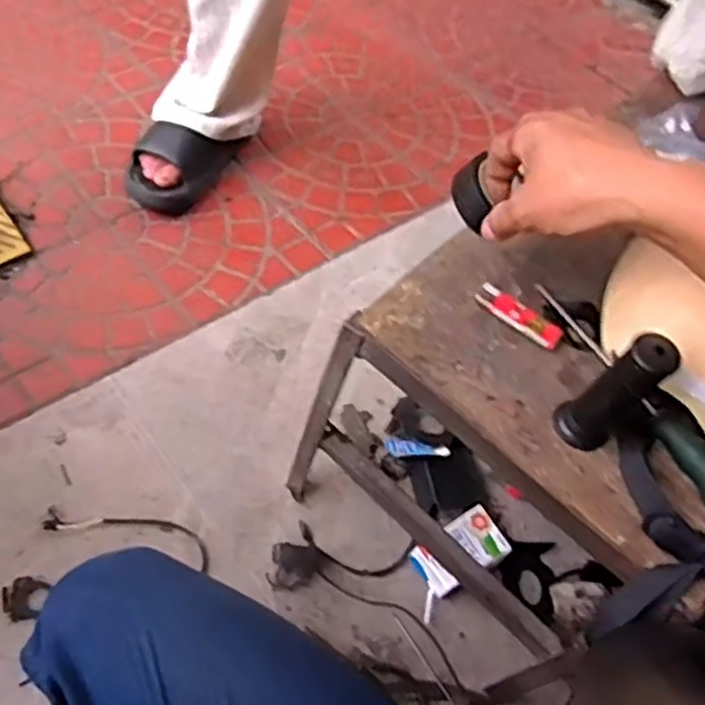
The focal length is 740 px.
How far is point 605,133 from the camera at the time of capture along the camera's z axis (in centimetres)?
52.9

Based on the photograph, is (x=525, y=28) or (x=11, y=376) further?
(x=525, y=28)

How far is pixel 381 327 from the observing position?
25.28 inches

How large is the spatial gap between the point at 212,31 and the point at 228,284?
0.351 meters

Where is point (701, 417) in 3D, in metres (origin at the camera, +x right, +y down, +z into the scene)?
(0.270, 0.057, 0.623)

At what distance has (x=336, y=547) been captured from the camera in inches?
35.88

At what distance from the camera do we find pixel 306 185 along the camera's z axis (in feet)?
4.106

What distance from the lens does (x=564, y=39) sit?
1.629 m

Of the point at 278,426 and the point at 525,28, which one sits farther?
the point at 525,28

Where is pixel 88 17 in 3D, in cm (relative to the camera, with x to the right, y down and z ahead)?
(-50.5, -61.9, 142.8)

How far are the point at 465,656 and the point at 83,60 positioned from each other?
118.4 centimetres

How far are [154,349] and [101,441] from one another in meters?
0.154

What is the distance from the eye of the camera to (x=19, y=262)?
106.0 cm

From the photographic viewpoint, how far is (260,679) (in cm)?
50.0

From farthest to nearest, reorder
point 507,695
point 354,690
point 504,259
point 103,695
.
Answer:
1. point 507,695
2. point 504,259
3. point 354,690
4. point 103,695

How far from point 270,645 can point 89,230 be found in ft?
2.621

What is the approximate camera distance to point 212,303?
1.063 meters

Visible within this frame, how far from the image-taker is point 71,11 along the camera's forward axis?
1.436 metres

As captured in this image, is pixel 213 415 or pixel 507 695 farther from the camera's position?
pixel 213 415

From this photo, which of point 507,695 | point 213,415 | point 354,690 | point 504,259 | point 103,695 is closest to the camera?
point 103,695

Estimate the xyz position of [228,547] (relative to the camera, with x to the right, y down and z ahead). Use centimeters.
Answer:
(-15.3, 24.1, 86.9)

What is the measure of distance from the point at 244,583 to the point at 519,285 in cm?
45.7

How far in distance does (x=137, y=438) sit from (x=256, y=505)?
6.86 inches
